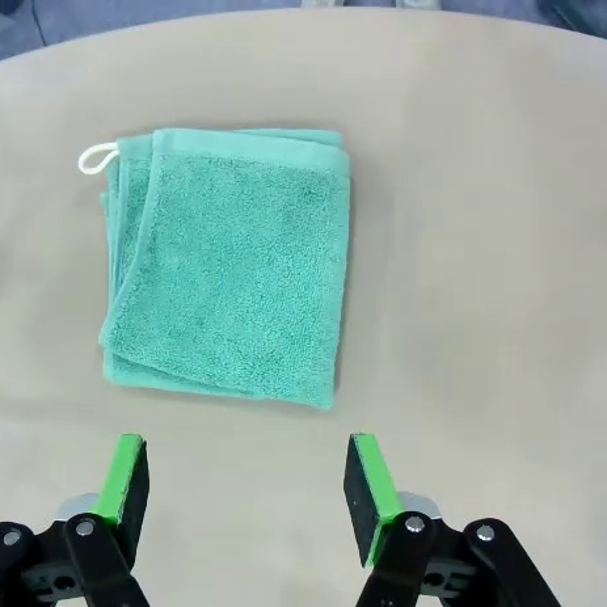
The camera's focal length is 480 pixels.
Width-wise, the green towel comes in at 17.6 centimeters.
